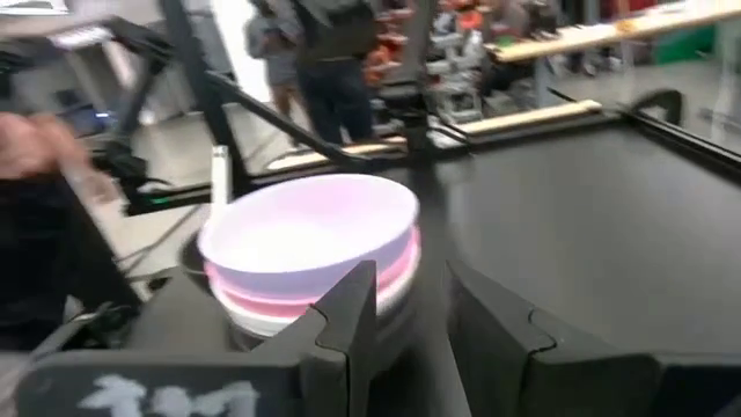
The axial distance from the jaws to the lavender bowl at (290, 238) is 17.8 centimetres.
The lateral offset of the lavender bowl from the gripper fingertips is 7.8 centimetres to the left.
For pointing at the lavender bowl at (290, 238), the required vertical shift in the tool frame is down.
